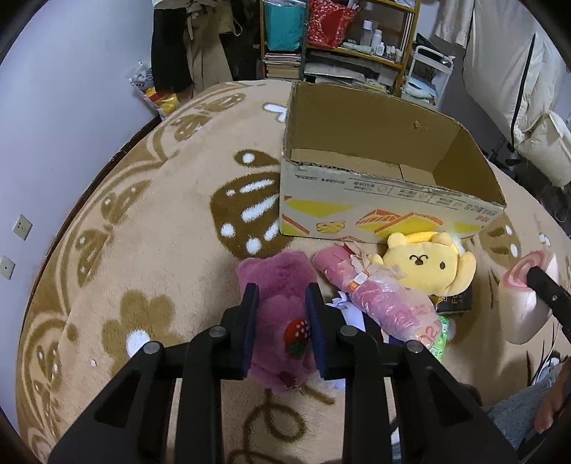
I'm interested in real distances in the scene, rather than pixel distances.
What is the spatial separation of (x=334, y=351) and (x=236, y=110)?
1.351 ft

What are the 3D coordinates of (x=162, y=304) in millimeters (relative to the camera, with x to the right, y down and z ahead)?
(-124, 75, 195)

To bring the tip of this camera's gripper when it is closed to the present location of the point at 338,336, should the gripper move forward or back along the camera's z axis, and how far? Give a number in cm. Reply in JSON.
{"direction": "back", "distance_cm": 5.8}

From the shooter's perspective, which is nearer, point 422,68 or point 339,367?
point 339,367

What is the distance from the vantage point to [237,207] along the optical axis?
0.251 meters

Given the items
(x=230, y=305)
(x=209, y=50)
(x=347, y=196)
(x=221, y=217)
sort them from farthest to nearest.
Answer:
(x=209, y=50)
(x=221, y=217)
(x=230, y=305)
(x=347, y=196)

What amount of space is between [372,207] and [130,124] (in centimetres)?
124.0

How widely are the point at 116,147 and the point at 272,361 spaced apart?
1246mm

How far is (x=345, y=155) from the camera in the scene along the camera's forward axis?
296mm

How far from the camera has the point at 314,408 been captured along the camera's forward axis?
0.507 ft

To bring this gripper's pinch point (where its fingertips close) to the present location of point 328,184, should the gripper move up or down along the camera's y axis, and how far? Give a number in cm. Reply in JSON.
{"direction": "up", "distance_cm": 7.0}

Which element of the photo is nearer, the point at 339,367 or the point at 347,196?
the point at 339,367

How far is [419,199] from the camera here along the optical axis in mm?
153

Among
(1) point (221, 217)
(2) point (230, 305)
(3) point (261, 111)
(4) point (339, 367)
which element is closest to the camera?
(4) point (339, 367)

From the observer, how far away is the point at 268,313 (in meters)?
0.110

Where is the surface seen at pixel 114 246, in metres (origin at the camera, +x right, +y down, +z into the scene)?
(-0.214, 0.017, 0.220)

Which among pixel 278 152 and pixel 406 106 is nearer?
pixel 406 106

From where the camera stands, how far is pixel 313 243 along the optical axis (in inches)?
9.35

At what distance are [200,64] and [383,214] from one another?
110.6 cm

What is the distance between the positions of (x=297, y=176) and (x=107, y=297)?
0.815 feet

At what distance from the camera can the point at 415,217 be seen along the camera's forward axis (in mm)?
179

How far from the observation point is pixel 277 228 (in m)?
0.245

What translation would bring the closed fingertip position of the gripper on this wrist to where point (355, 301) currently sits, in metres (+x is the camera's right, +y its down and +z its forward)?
(0.060, 0.021, 0.034)

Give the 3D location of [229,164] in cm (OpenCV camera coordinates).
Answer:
(-7.2, -9.3, 28.4)

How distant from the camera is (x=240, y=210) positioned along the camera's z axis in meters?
0.249

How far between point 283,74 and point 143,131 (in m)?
0.816

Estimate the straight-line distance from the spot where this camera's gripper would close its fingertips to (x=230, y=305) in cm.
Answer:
9.4
